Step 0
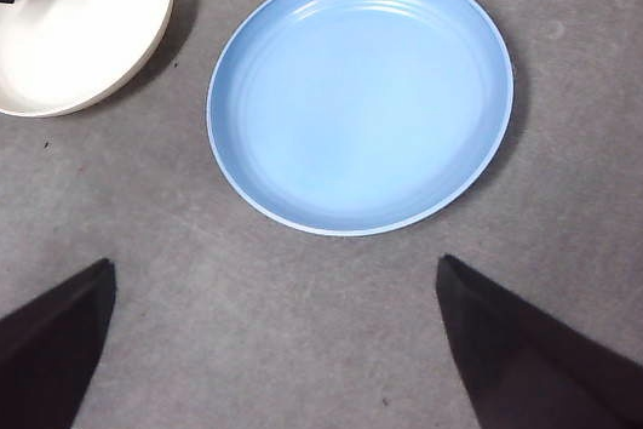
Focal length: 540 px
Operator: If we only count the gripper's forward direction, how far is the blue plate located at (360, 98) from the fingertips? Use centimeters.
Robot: 26.0
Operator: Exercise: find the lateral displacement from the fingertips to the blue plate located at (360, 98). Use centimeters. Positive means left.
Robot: -5.8
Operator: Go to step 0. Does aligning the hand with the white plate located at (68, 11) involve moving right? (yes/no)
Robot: No
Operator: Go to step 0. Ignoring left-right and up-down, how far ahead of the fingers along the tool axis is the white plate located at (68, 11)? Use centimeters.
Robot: 39.5
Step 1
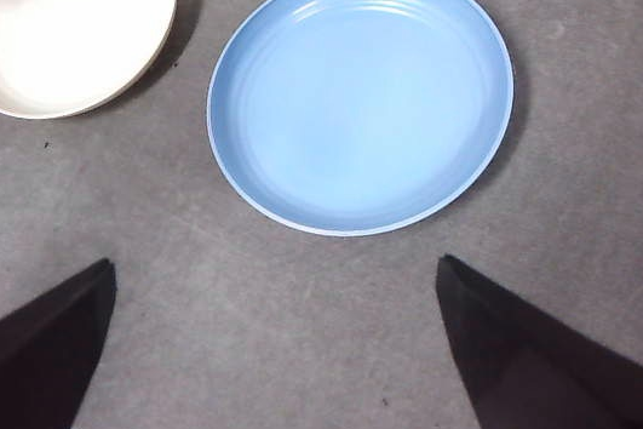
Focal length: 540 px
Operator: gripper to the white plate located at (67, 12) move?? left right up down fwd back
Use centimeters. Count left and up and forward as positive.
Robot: (+18.6, +0.4, +39.4)
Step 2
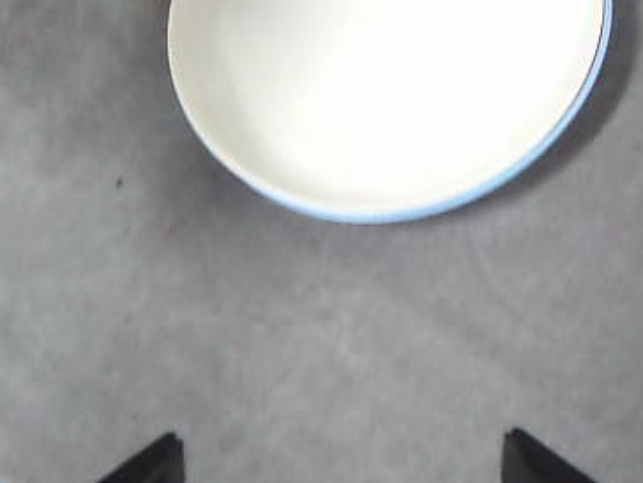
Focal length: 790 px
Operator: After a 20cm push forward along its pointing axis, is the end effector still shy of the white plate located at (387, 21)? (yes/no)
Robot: Yes
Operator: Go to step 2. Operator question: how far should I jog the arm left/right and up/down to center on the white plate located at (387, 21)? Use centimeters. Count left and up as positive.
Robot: (-2.4, +4.2)
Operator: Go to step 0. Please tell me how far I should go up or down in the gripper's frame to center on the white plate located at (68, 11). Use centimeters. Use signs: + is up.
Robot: +0.5
